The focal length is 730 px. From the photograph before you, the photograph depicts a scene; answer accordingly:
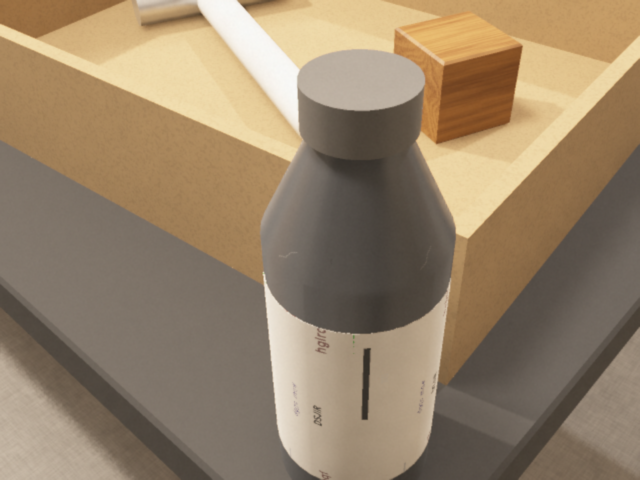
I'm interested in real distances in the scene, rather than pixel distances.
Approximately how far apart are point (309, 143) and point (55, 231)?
0.229 metres

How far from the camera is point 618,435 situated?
1190mm

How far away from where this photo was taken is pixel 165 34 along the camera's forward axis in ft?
1.720

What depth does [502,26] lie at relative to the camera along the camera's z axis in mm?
512

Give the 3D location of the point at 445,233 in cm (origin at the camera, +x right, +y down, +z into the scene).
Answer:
(3.2, -0.2, 18.8)

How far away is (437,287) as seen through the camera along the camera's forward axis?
0.190 metres

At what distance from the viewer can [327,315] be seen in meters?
0.185

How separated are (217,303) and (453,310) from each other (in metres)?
0.111

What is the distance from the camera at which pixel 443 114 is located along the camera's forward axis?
395 millimetres

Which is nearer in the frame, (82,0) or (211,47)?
(211,47)

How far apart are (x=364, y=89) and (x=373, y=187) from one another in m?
0.023

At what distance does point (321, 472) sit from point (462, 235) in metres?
0.089

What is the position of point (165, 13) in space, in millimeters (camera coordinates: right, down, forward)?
(-112, -164, 528)

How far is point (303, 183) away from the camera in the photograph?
178 millimetres

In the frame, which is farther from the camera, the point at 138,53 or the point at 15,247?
the point at 138,53

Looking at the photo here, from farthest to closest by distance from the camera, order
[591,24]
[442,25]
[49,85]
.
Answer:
[591,24], [442,25], [49,85]

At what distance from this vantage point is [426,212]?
0.181 meters
